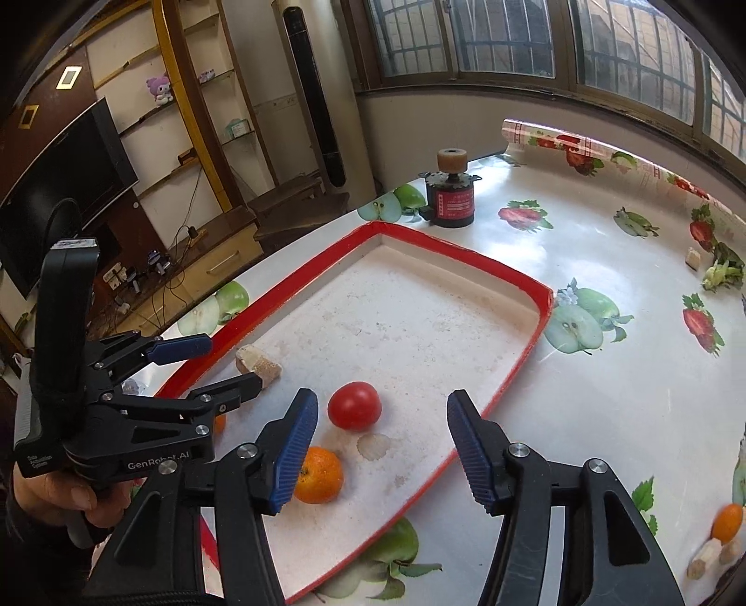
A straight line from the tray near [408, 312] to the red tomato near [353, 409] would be 10.6 centimetres long.
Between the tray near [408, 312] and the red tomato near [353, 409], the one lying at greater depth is the tray.
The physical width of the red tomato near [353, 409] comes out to 3.4 centimetres.
